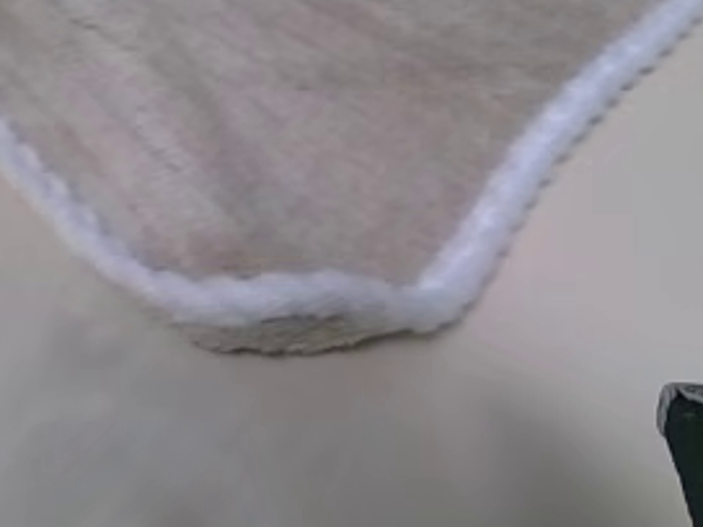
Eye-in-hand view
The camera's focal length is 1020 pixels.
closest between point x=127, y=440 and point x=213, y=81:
point x=127, y=440
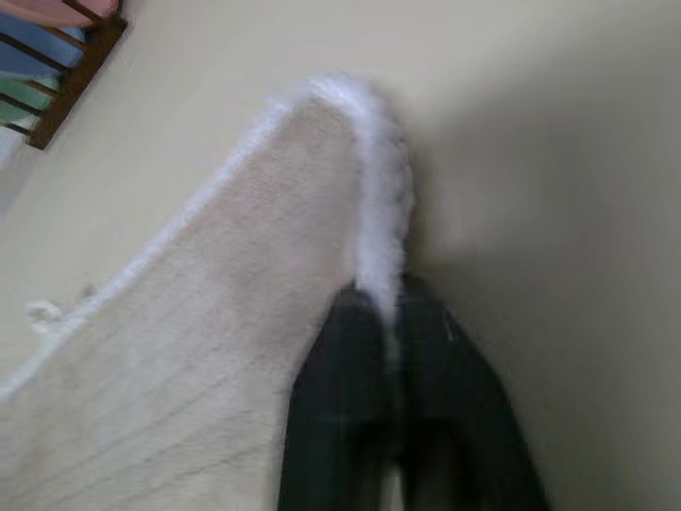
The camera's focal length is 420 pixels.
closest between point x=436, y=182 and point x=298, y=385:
point x=298, y=385
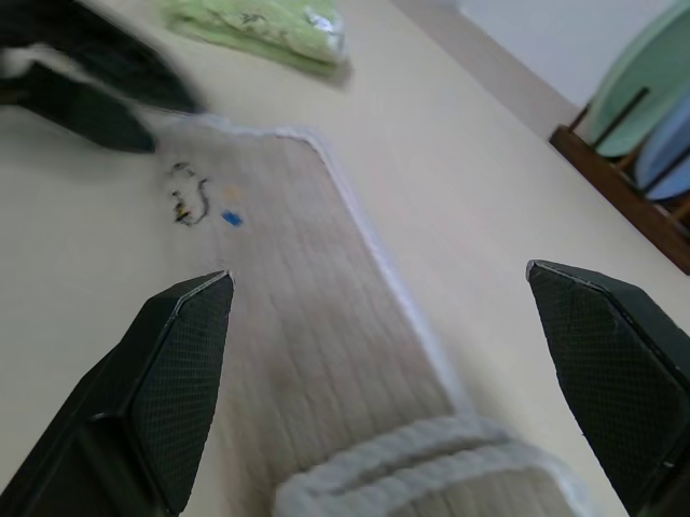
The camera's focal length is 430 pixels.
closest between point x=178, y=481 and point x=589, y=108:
point x=178, y=481
